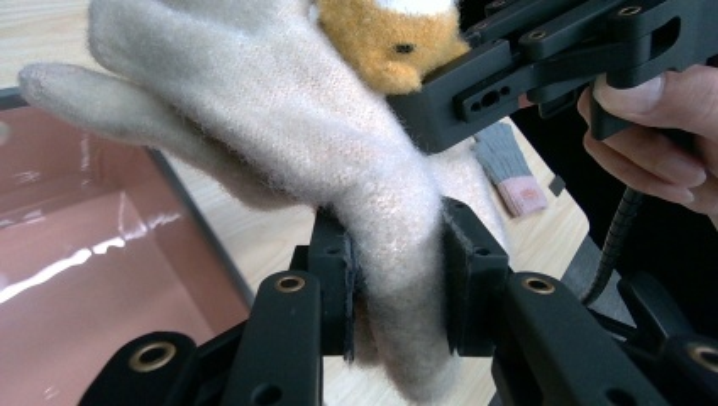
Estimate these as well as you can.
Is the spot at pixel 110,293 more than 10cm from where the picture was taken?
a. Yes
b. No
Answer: a
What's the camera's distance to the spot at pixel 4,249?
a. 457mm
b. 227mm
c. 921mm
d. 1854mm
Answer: b
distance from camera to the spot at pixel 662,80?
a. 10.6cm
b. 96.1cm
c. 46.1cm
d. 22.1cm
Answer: a
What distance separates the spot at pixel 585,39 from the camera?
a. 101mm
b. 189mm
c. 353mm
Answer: a
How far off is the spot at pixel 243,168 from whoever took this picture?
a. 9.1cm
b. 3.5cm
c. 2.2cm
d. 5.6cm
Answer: a
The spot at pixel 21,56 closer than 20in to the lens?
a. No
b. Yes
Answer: b
